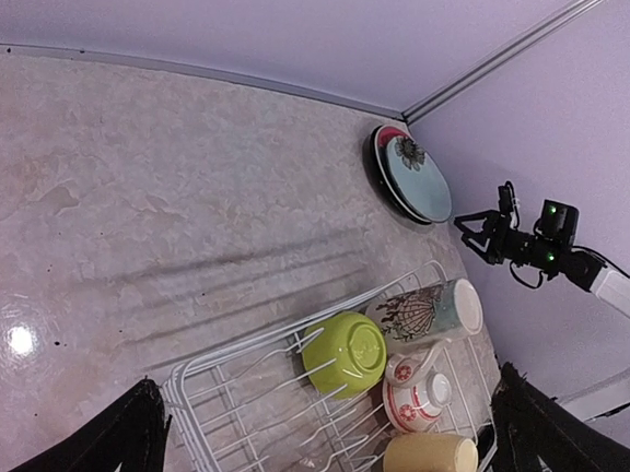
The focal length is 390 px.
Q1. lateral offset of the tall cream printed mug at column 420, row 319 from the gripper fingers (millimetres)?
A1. right by 120 millimetres

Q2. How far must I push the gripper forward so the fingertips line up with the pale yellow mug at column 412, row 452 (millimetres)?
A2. 158 millimetres

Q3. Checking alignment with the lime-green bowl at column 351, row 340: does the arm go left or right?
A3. right

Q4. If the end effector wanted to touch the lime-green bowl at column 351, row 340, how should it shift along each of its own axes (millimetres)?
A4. right by 32 millimetres, then down by 225 millimetres, then forward by 246 millimetres

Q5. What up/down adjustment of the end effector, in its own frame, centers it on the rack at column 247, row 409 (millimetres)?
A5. down by 266 millimetres

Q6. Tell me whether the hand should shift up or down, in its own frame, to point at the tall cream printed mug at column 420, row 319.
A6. down

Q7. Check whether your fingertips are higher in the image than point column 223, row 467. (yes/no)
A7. yes

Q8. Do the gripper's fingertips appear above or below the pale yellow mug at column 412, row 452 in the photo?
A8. above

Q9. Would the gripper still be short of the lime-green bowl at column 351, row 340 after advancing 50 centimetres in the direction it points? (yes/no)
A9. no

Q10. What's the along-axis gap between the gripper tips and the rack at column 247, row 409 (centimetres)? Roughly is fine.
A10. 18 centimetres

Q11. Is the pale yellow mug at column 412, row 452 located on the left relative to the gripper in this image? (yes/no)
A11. no

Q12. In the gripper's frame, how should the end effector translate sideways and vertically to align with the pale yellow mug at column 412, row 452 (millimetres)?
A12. right by 106 millimetres, then down by 339 millimetres

